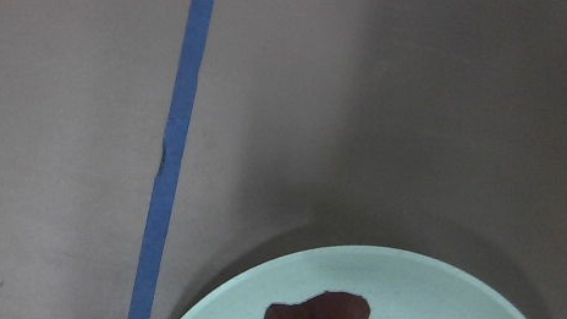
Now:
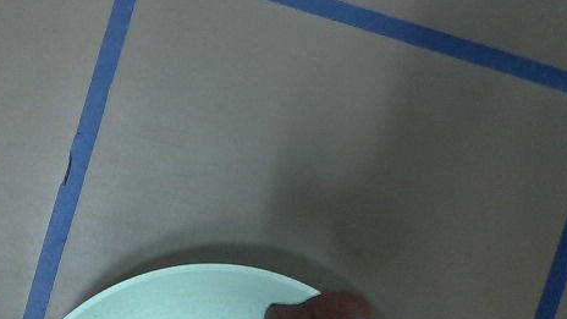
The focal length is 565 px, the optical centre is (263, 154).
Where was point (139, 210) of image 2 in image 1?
[242, 196]
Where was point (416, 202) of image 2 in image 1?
[540, 161]
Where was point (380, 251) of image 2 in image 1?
[504, 217]
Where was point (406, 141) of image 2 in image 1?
[525, 96]
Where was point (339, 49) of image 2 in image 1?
[446, 2]
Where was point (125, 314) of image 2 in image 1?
[239, 308]
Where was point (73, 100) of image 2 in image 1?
[162, 83]
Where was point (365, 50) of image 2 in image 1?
[476, 1]
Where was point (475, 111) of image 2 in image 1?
out of view
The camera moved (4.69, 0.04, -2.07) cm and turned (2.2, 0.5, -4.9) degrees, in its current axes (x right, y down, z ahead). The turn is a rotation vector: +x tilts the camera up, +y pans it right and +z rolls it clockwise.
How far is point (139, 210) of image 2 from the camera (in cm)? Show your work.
Same point in image 1: (242, 196)
Lens distortion: small
Without the rotation = (242, 196) rotated by (-2.2, -0.5, 4.9) degrees = (233, 216)
Parallax in x = 233 - 139 = 94 px
Pixels from centre = 233 - 263 = -30 px
Depth = (focal length * move right - pixels from centre * move ahead) / parallax = (565 * 4.69 - (-30) * (-2.07)) / 94 = (2649.85 - 62.1) / 94 = 2587.75 / 94 = 27.5 cm
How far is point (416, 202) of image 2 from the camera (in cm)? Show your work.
Same point in image 1: (540, 161)
Lens distortion: small
Without the rotation = (540, 161) rotated by (-2.2, -0.5, 4.9) degrees = (532, 206)
Parallax in x = 532 - 416 = 116 px
Pixels from centre = 532 - 263 = 269 px
Depth = (focal length * move right - pixels from centre * move ahead) / parallax = (565 * 4.69 - 269 * (-2.07)) / 116 = (2649.85 - (-556.83)) / 116 = 3206.68 / 116 = 27.6 cm
